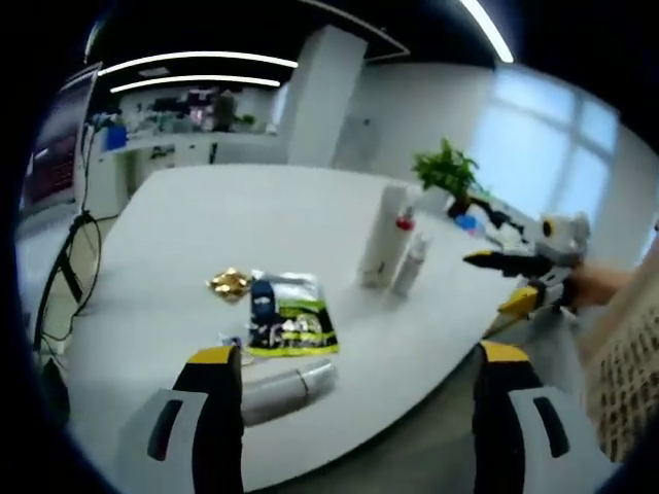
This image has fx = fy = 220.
* **lens-to-green sachet @ (292, 324) distance:** 27.9 centimetres
* **farther one between pixel (498, 215) and pixel (407, 95):** pixel (407, 95)
* **farther one between pixel (520, 279) and pixel (367, 144):** pixel (367, 144)
* **sensor-to-pixel (246, 376) distance:** 19.8 centimetres
* **pixel (358, 69) observed depth:** 216.5 centimetres
* **pixel (454, 189) distance to camera:** 94.1 centimetres
